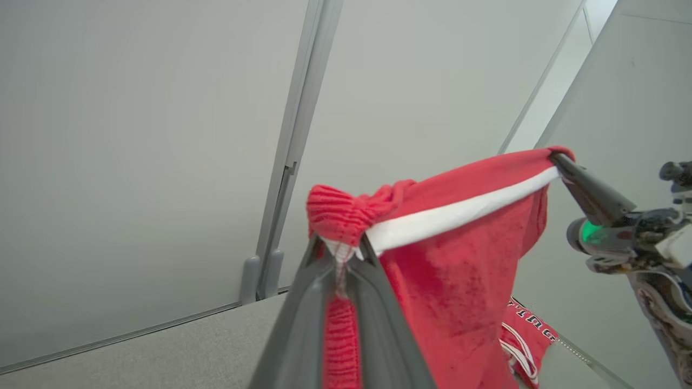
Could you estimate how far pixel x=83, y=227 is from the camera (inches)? 17.2
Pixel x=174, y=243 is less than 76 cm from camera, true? yes
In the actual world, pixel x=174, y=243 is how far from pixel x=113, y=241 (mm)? 101
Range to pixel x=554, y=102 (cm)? 81.3
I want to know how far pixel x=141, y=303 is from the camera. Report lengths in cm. 56.1
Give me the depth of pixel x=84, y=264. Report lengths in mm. 463
